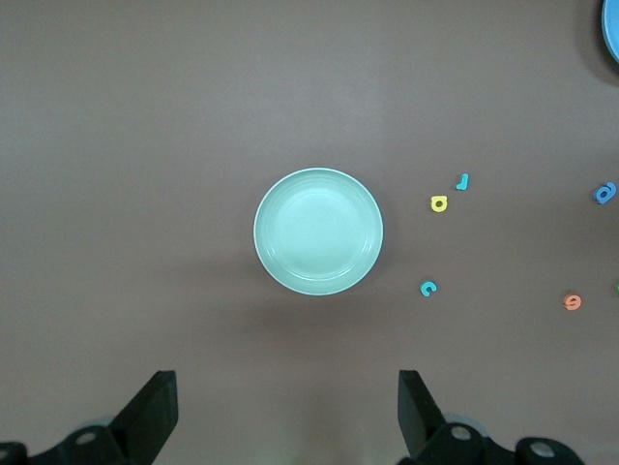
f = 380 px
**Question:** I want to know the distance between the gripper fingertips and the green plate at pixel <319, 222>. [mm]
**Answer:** 436 millimeters.

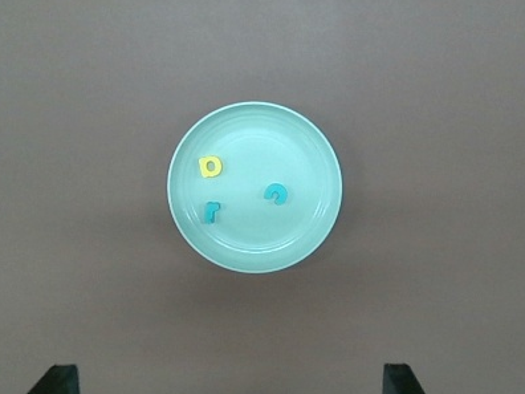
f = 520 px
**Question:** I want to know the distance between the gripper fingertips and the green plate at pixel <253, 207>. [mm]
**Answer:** 443 millimeters.

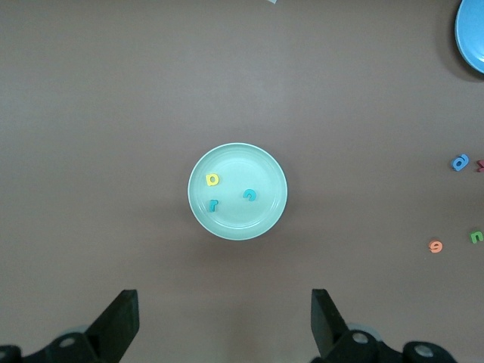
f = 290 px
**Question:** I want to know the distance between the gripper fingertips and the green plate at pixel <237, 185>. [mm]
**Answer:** 441 millimeters.

